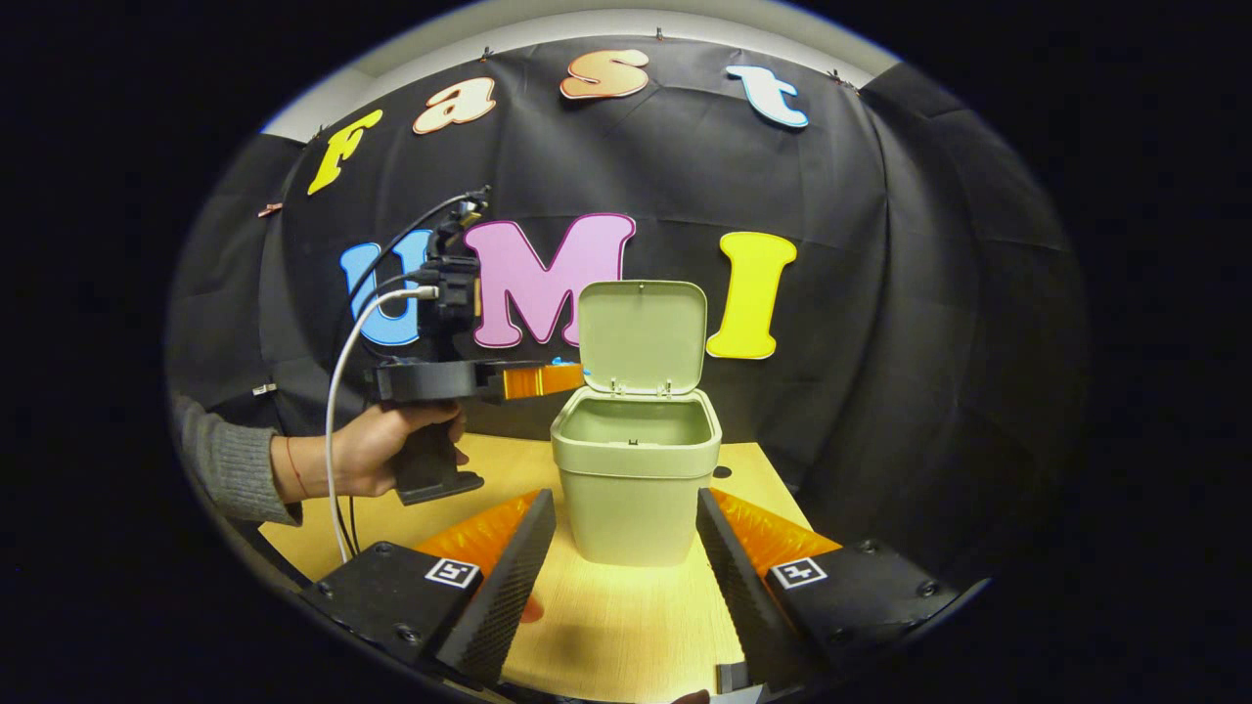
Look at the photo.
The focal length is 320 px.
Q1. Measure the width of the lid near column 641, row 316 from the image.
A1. 19.3 centimetres

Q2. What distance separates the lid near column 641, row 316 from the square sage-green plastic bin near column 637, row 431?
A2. 24.0 centimetres

